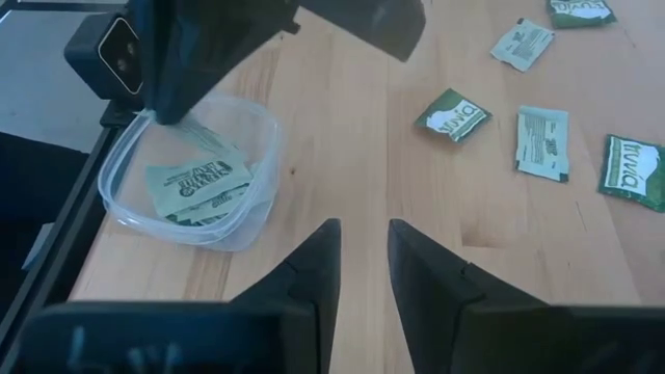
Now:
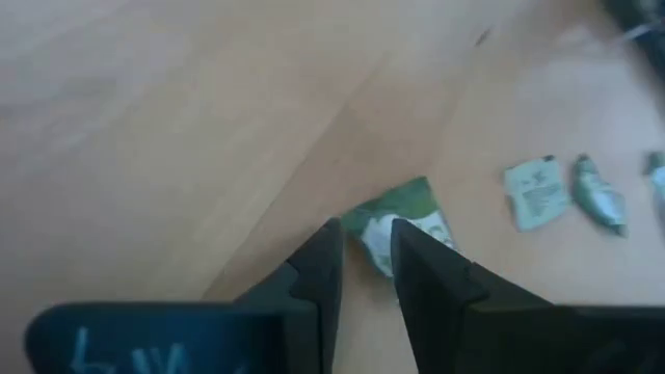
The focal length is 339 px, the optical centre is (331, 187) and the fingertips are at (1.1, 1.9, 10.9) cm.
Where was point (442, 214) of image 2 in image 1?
[466, 97]
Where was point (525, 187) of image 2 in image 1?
[511, 49]
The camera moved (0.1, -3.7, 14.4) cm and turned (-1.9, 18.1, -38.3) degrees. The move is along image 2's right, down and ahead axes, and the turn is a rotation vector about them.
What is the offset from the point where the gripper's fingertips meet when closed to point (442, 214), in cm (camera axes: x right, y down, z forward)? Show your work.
Match in image 1: (466, 97)
Lens distortion: small
Without the rotation = (466, 97) rotated by (1.9, -18.1, 38.3) degrees = (387, 156)
Shift in y = 156 - 214 = -58 px
Pixels from centre = 156 - 187 = -31 px
Depth = (focal length * move down - pixels from centre * move ahead) / shift = (339 * (-3.7) - (-31) * 14.4) / (-58) = (-1254.3 - (-446.4)) / (-58) = -807.9 / (-58) = 13.9 cm
Right of the camera = (x - centre x) * depth / focal length = (442 - 331) * 13.9 / 339 = 4.6 cm
Down from the camera = (y - centre y) * depth / focal length = (214 - 187) * 13.9 / 339 = 1.1 cm
From the fingertips = (right, down, depth) - fingertips = (4.6, 1.1, 13.9) - (1.1, 1.9, 10.9) = (3.5, -0.8, 3.0) cm
Would closing now pinch that exact spot? no
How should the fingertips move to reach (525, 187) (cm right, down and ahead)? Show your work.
Match in image 1: (511, 49)
Lens distortion: small
Without the rotation = (511, 49) rotated by (1.9, -18.1, 38.3) degrees = (440, 148)
Shift in x = 440 - 525 = -85 px
Pixels from centre = 440 - 331 = 109 px
Depth = (focal length * move right - pixels from centre * move ahead) / shift = (339 * 0.1 - 109 * 14.4) / (-85) = (33.9 - 1569.6) / (-85) = -1535.7 / (-85) = 18.1 cm
Right of the camera = (x - centre x) * depth / focal length = (525 - 331) * 18.1 / 339 = 10.4 cm
Down from the camera = (y - centre y) * depth / focal length = (187 - 187) * 18.1 / 339 = 0.0 cm
From the fingertips = (right, down, depth) - fingertips = (10.4, 0.0, 18.1) - (1.1, 1.9, 10.9) = (9.3, -1.9, 7.2) cm
Would closing now pinch that exact spot? no
